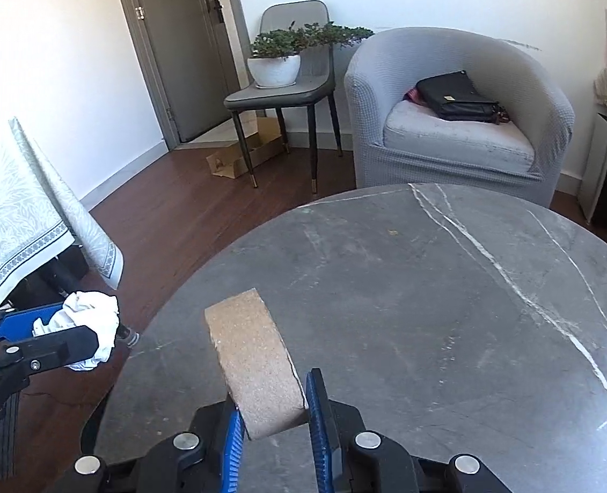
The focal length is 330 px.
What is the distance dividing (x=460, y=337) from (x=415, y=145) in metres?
0.854

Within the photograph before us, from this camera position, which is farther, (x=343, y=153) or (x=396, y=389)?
(x=343, y=153)

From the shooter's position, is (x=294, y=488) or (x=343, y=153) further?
(x=343, y=153)

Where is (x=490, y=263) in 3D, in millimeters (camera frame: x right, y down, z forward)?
(149, 8, 231)

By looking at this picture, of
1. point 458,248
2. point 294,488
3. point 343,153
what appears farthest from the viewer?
point 343,153

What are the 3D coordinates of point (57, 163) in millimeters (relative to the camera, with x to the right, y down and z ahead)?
(-1402, -543, 1484)

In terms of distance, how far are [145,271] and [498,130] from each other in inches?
52.32

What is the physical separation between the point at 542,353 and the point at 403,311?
0.102 meters

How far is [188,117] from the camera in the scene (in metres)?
2.275

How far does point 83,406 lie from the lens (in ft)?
2.275

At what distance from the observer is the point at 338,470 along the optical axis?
0.214 ft

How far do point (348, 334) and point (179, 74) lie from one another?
2.500m

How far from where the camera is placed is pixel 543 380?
0.488 feet

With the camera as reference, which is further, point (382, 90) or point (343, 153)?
point (343, 153)

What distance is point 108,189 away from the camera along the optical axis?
6.038ft

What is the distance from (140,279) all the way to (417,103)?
122.6 cm

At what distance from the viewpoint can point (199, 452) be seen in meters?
0.067

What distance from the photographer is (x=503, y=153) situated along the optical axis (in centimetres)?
81.4

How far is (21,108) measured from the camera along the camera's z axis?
3.865 ft

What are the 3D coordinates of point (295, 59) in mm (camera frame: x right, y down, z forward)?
(-15, -790, 1222)

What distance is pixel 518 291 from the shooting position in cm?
20.5

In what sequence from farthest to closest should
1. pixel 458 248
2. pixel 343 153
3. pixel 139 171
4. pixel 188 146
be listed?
1. pixel 188 146
2. pixel 139 171
3. pixel 343 153
4. pixel 458 248

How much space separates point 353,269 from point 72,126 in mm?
2029
